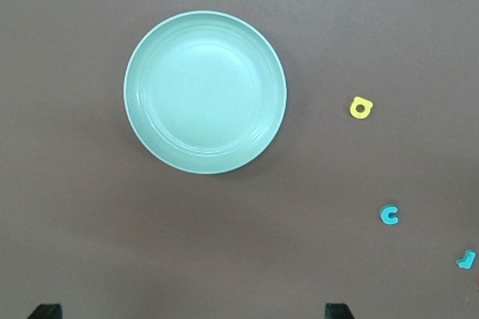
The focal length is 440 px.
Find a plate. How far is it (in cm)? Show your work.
Location: (205, 80)
Endpoints: (205, 10), (205, 173)
Size in the image = 173 − 10 = 163 px
Actual size ≈ 19.7 cm
Distance from the camera = focal length × actual size ÷ size in the image = 440 × 19.7 ÷ 163 = 53.2 cm
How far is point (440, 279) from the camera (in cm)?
59.6
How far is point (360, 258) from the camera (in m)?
0.596
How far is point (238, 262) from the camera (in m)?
0.609
